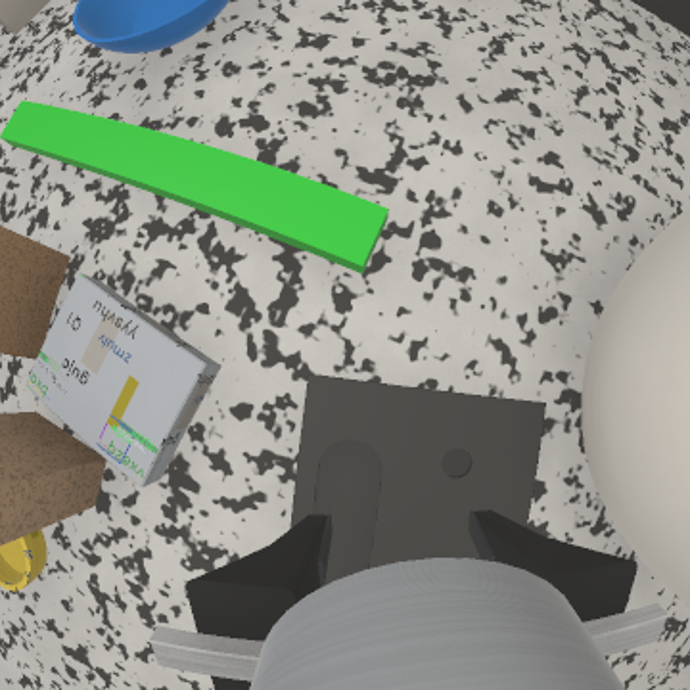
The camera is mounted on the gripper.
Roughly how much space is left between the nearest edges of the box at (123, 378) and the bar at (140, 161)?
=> 0.054 metres
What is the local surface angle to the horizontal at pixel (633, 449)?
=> 84°
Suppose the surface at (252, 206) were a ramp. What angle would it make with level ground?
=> 0°
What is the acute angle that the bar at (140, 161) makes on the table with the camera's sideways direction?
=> 23°
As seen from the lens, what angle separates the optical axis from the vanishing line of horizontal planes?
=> 84°
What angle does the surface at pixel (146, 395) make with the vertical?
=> 90°
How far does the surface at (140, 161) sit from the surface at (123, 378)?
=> 0.111 metres
